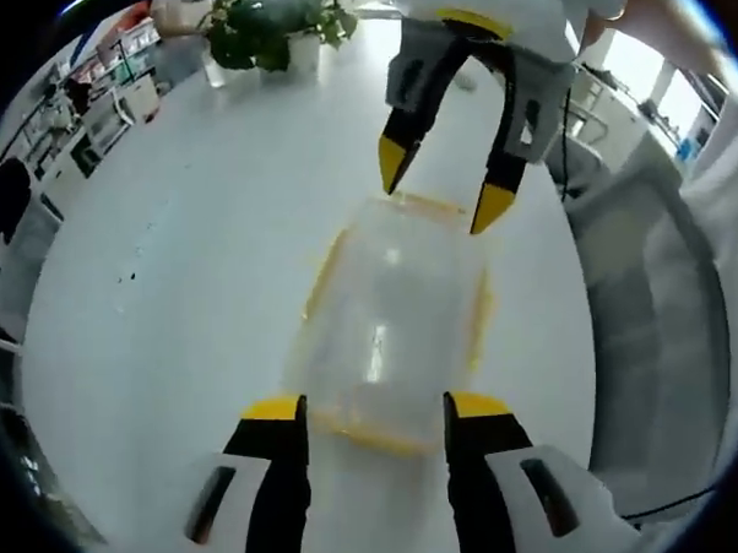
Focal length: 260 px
Input: Distance of the point at (199, 144) relative to the point at (346, 99) in cm? Use a full sentence.
Output: distance from the point at (346, 99) to the point at (199, 144) is roughly 29.5 centimeters
Input: What's the distance from my viewpoint to the point at (199, 144) in cm? Use a full sentence.
Output: The point at (199, 144) has a depth from the camera of 37.0 centimeters.
Input: Tell me which of the point at (508, 292) and the point at (346, 99) is more distant from the lens. Use a full sentence.
Output: Of the point at (508, 292) and the point at (346, 99), the one farther from the camera is the point at (346, 99).
Input: Could you check which is nearer to the camera, the point at (457, 380) or the point at (587, 278)? Use a full sentence.
Output: Of the point at (457, 380) and the point at (587, 278), nearest the camera position is the point at (457, 380).
Input: In this picture, how far from the camera is the point at (460, 123) in cm? Use a full sentence.
Output: The estimated depth of the point at (460, 123) from the camera is 38.2 centimeters.
Input: Let me know the depth of the point at (341, 456). Measure in cm. Use a full sentence.
Output: From the viewpoint of this photo, the point at (341, 456) is 17.7 centimeters away.
